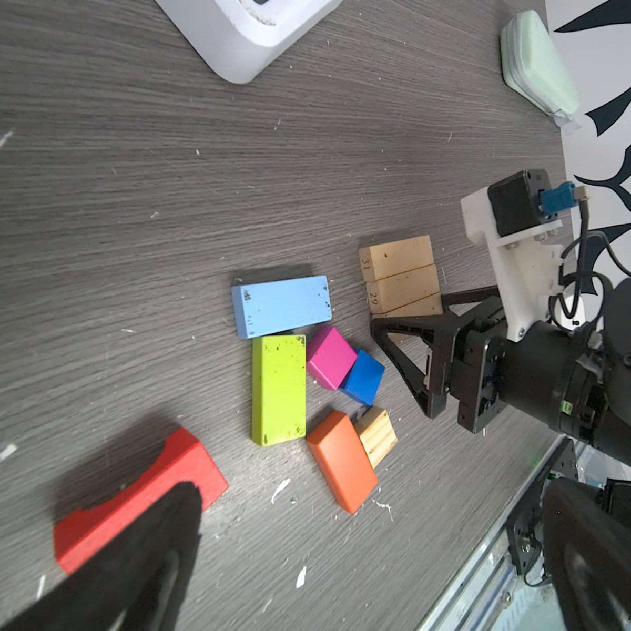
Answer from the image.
[request] If the image were mistakenly rotated 180 degrees, which side of centre would the red block seen at (184, 463) land on, right or left?
a) right b) left
[reply] a
[request] Taking the red block seen at (184, 463) as zero, is the gripper's sideways error toward the camera's right or left?
a) left b) right
[reply] b
